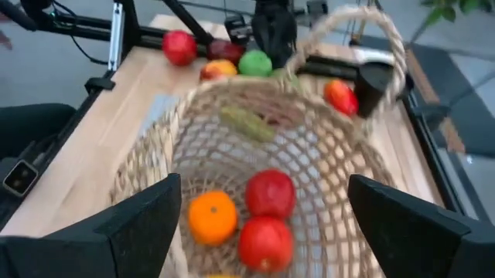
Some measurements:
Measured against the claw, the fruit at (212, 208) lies left.
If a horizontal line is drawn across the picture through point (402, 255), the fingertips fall above it.
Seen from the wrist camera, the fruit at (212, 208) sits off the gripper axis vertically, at 0.152 m down.
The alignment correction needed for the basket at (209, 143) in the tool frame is 0.074 m to the left and 0.101 m down.
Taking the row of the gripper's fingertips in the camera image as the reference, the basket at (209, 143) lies above it.
